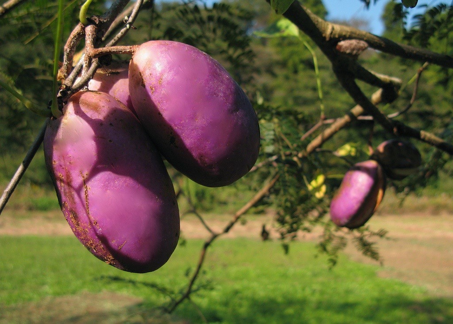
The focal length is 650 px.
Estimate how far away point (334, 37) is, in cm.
39.8
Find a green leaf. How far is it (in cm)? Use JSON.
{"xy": [279, 30], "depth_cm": 57.6}
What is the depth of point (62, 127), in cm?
30.9
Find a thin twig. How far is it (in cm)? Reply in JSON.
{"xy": [216, 235], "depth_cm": 58.6}
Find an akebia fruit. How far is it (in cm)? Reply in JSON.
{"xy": [112, 183], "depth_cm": 30.7}
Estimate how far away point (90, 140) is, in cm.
30.8
